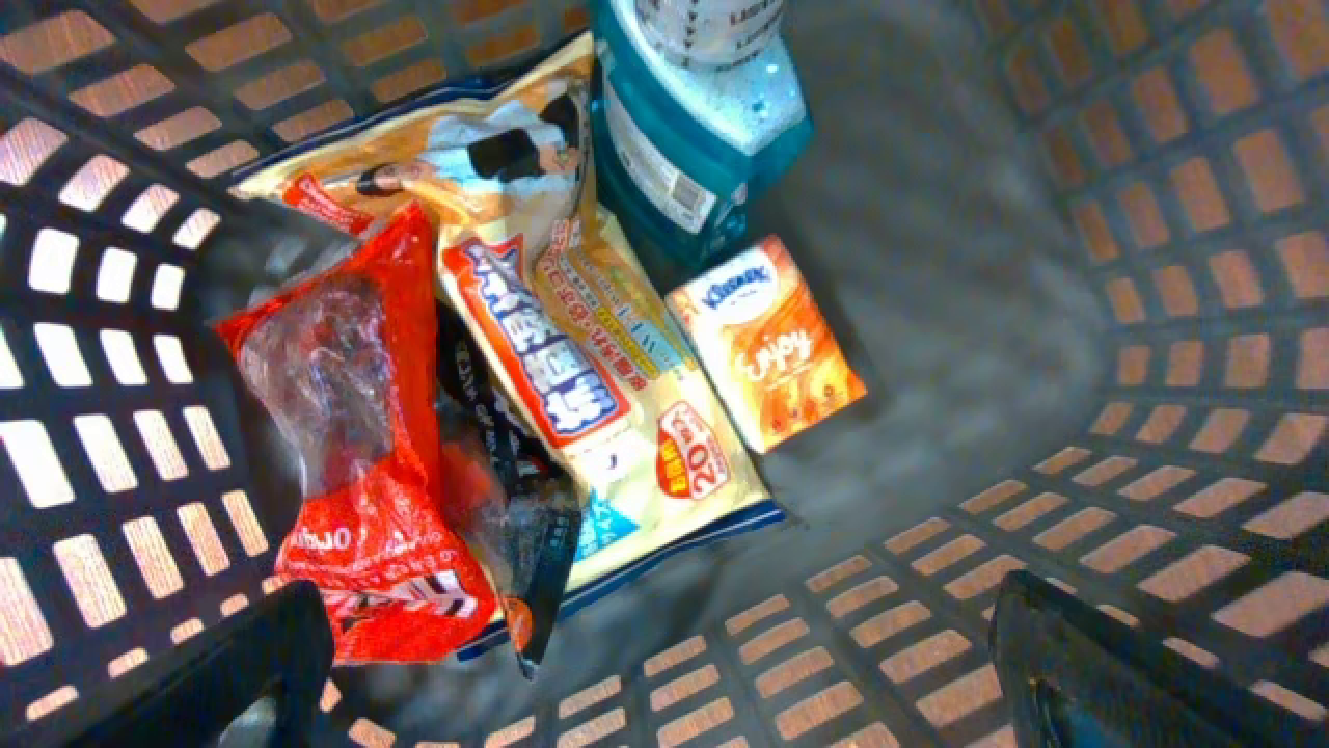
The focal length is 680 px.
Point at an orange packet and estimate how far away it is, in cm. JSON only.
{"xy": [744, 310], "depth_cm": 25.9}
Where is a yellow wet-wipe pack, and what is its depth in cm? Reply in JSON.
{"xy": [551, 294], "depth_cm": 24.8}
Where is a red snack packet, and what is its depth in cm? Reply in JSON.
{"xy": [335, 352], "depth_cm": 21.2}
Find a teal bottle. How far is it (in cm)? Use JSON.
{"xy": [702, 125], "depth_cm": 16.4}
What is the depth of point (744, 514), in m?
0.276
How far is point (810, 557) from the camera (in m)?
0.288
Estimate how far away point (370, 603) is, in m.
0.206
